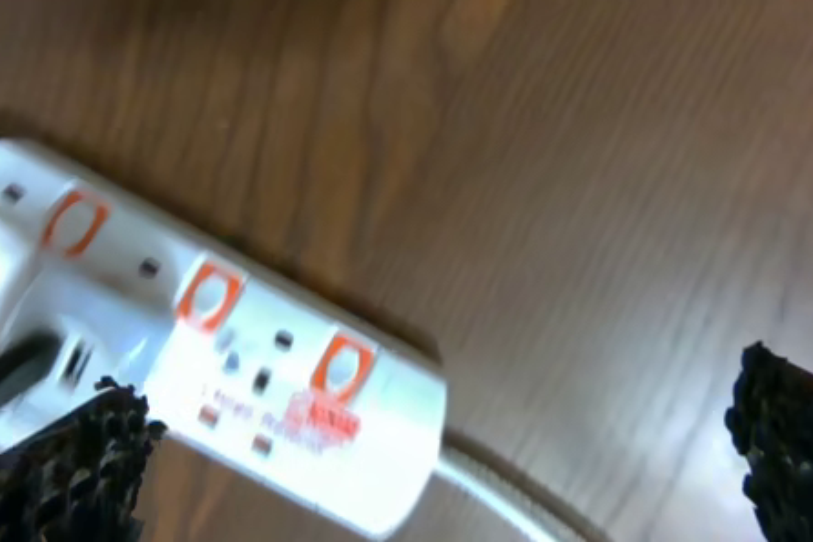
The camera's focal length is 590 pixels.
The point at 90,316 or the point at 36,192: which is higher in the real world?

The point at 90,316.

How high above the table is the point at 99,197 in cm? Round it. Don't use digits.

Two centimetres.

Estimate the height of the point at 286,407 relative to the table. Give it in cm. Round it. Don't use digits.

Three centimetres.

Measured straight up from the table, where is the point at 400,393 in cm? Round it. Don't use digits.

Three centimetres.

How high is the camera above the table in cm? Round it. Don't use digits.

Twenty-three centimetres.

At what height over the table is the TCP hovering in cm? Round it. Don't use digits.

Fourteen centimetres.

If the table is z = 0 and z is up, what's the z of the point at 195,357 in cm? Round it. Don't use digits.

Three centimetres.

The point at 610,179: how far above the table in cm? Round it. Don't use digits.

Zero centimetres.

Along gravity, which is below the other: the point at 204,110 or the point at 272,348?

The point at 204,110.

